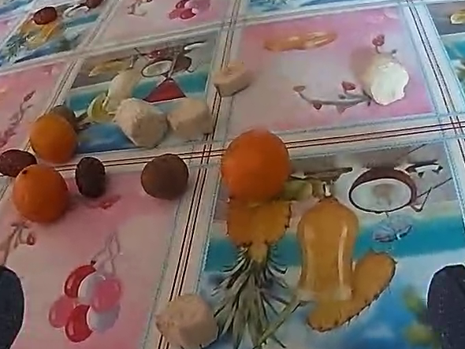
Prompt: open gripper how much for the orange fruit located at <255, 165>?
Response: Around 3.4 centimeters

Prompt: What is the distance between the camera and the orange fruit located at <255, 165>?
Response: Around 23.2 centimeters

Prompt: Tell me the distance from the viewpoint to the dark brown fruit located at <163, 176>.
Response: Around 25.4 centimeters

